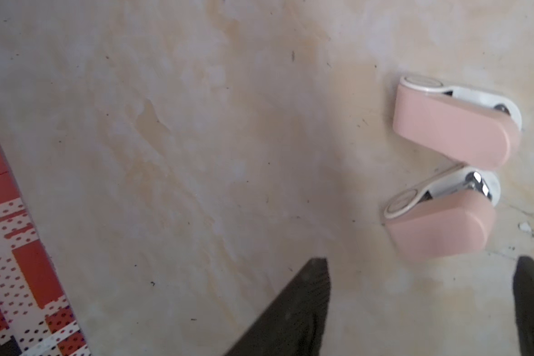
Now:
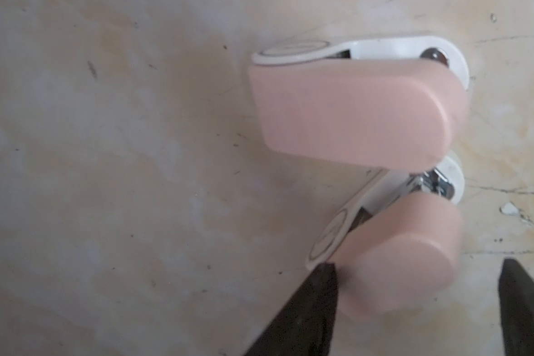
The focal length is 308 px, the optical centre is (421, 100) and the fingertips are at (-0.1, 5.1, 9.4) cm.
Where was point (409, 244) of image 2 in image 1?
[465, 217]
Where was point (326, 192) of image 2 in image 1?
[404, 175]
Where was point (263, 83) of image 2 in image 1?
[409, 97]
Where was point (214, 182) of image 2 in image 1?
[335, 145]
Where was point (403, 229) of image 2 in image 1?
[462, 206]
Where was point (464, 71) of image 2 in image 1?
[519, 124]
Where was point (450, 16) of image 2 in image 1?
[517, 87]
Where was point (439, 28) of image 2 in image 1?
[509, 93]
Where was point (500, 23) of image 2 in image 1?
out of view
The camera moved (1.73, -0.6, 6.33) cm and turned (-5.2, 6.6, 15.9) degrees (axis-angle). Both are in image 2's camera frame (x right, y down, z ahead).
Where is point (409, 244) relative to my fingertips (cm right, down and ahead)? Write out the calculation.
Same point in image 1: (465, 217)
Lens distortion: small
Corrected for the turn = (465, 217) rotated by (5.2, -6.6, -15.9) degrees = (454, 174)
Disparity in y = 174 − 244 = -70 px
Pixels from centre = 174 − 100 = 74 px
Depth = (focal length × move down − pixels from centre × move ahead) ÷ disparity = (308 × (-0.6) − 74 × 6.33) ÷ (-70) = (-184.8 − 468.42) ÷ (-70) = -653.22 ÷ (-70) = 9.3 cm
Right of the camera ≈ -0.3 cm
Down from the camera ≈ 4.1 cm
From the fingertips = (right, down, depth) − fingertips = (-0.3, 4.1, 9.3) − (-0.1, 5.1, 9.4) = (-0.2, -1.0, -0.1) cm
If I closed now, would that point be between the fingertips? yes
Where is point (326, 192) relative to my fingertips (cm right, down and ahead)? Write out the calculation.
Same point in image 1: (404, 175)
Lens distortion: small
Corrected for the turn = (404, 175) rotated by (5.2, -6.6, -15.9) degrees = (386, 153)
Disparity in x = 386 − 326 = 60 px
Pixels from centre = 386 − 421 = -35 px
Depth = (focal length × move right − pixels from centre × move ahead) ÷ disparity = (308 × 1.73 − (-35) × 6.33) ÷ 60 = (532.84 − (-221.55)) ÷ 60 = 754.39 ÷ 60 = 12.6 cm
Right of the camera ≈ -3.9 cm
Down from the camera ≈ 3.5 cm
From the fingertips = (right, down, depth) − fingertips = (-3.9, 3.5, 12.6) − (-0.1, 5.1, 9.4) = (-3.8, -1.6, 3.2) cm
If I closed now, would that point be between the fingertips? no
